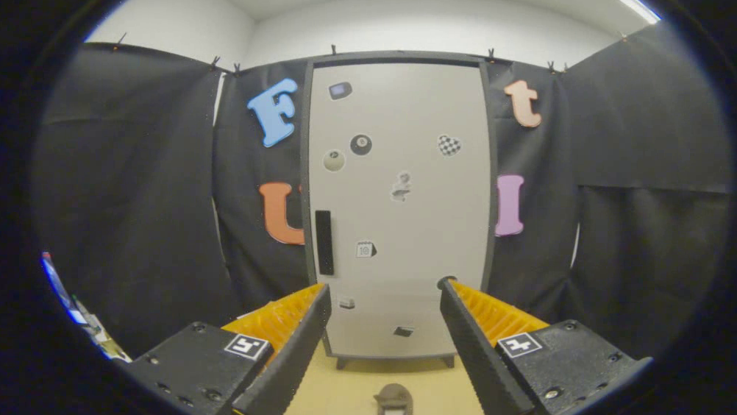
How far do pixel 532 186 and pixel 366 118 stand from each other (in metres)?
0.841

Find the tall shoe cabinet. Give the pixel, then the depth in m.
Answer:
[401,219], 0.440 m

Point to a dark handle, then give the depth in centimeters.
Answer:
(324, 242), 45.7 centimeters

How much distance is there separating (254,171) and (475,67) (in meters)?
1.058

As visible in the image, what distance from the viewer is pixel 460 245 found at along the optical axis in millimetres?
432

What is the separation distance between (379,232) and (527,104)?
98.0 centimetres

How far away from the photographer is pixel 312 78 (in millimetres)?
428

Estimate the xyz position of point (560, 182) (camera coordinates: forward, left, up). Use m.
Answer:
(0.838, -0.869, 0.120)

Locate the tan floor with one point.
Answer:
[343, 396]

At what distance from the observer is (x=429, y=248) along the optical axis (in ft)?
1.442

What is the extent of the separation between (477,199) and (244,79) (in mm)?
1369

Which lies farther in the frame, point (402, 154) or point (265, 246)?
point (265, 246)

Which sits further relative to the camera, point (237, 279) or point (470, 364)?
point (237, 279)

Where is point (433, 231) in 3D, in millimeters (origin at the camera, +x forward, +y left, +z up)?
(435, -121, -52)

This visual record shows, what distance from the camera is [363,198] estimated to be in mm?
443

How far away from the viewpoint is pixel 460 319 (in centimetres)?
10.4

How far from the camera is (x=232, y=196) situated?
1.070 meters

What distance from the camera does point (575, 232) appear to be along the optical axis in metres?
0.841

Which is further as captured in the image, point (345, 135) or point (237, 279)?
point (237, 279)

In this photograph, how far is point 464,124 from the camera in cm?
40.8
